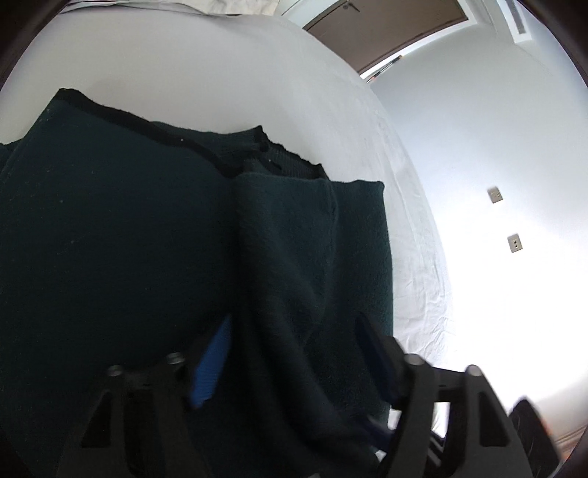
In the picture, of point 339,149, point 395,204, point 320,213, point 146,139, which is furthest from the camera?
point 395,204

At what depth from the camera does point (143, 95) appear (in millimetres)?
127

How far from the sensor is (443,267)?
54.2 cm

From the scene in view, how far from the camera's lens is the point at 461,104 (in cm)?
108.8

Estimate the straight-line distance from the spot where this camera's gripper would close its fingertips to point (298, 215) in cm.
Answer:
6.3

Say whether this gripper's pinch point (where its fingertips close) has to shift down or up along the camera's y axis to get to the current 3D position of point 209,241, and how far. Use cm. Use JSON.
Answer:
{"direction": "up", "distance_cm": 4.1}

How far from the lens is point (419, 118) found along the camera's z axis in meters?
1.360

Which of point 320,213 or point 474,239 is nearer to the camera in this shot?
point 320,213

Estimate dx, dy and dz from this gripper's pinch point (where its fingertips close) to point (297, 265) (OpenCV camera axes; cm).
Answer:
(0.2, -2.7, 0.8)

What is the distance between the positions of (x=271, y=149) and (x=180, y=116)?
0.090 meters

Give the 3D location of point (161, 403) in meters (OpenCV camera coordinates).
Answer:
(-0.041, 0.047, 0.050)

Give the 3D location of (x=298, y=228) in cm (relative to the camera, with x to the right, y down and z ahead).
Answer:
(0.3, -1.6, 14.9)

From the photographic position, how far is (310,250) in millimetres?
150

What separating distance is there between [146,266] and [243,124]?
169 millimetres

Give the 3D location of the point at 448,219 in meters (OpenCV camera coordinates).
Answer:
(0.980, -0.209, 1.181)

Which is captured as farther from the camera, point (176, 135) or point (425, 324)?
point (425, 324)

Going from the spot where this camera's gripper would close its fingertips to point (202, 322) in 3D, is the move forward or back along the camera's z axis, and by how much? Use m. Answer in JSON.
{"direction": "back", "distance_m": 0.023}

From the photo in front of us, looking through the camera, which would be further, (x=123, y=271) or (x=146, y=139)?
(x=146, y=139)

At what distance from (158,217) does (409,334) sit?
0.340 metres

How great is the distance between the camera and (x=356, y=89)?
615mm

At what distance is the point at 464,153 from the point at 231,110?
1.609 metres

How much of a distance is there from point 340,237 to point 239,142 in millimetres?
113

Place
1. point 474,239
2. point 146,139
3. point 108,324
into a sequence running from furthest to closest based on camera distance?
point 474,239 → point 146,139 → point 108,324

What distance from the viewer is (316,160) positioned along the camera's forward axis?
0.259m

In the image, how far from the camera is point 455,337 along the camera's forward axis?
48.0 cm

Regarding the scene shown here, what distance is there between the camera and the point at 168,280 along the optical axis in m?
0.102

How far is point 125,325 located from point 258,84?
0.995ft
